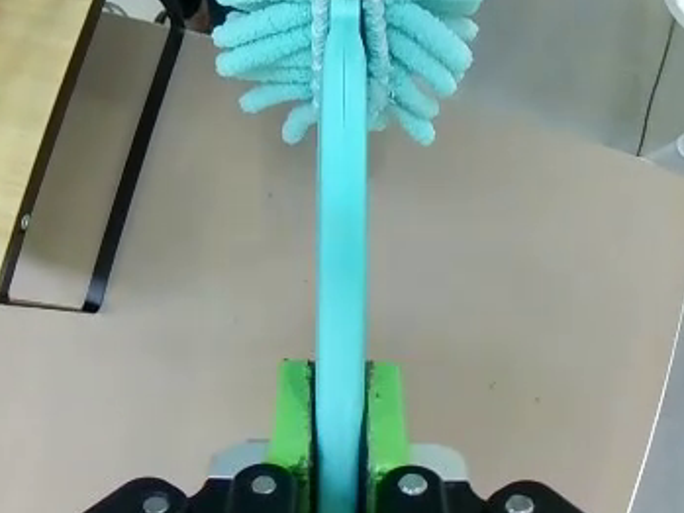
Prompt: Estimate the distance between the camera and the spot at pixel (355, 18).
Response: Close to 137 mm.

Prompt: Estimate the distance between the camera and the spot at pixel (93, 306).
Response: Close to 446 mm.

Prompt: Estimate the distance between the camera and the spot at pixel (455, 8).
Response: Close to 154 mm.

Prompt: Estimate the distance between the camera and the spot at pixel (87, 222).
Response: Close to 452 mm.

Prompt: Estimate the distance between the camera and the spot at pixel (581, 251).
Response: Close to 475 mm.

